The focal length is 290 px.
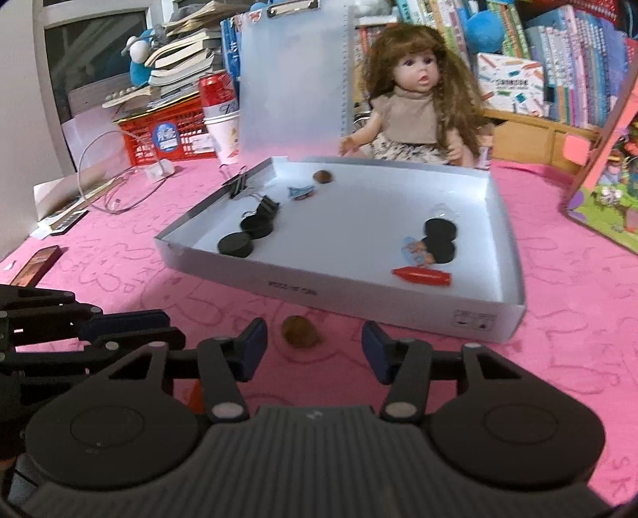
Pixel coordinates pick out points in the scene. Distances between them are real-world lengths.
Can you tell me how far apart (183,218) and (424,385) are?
0.279m

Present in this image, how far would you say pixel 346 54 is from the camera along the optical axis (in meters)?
0.391

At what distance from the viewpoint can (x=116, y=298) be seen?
0.240 m

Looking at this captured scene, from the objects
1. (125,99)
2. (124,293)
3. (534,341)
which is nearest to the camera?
(534,341)

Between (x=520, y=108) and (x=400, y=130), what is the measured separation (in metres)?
0.220

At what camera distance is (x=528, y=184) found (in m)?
0.345

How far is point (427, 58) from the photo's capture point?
31.8 cm

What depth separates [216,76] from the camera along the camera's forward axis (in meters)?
0.436

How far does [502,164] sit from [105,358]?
533mm

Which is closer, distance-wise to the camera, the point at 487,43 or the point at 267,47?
the point at 487,43

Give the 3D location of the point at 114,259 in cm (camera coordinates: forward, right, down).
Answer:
(29.7, -24.0, 0.8)

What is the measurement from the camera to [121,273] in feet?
0.895

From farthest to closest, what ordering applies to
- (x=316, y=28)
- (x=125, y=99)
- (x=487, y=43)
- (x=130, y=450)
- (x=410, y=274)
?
(x=125, y=99) → (x=316, y=28) → (x=487, y=43) → (x=410, y=274) → (x=130, y=450)

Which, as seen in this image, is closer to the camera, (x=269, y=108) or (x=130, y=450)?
(x=130, y=450)

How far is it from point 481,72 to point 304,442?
0.519 m

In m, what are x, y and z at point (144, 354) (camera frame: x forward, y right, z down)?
(0.076, -0.052, 0.031)

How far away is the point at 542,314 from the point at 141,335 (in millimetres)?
262

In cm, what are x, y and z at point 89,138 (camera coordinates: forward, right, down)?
(58.2, -60.6, -31.1)

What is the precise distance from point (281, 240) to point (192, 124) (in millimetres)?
474

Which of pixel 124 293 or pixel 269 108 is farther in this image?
pixel 269 108

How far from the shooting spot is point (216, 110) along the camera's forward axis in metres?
0.472

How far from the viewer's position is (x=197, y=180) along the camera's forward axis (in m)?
0.481

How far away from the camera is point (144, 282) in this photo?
0.256 meters
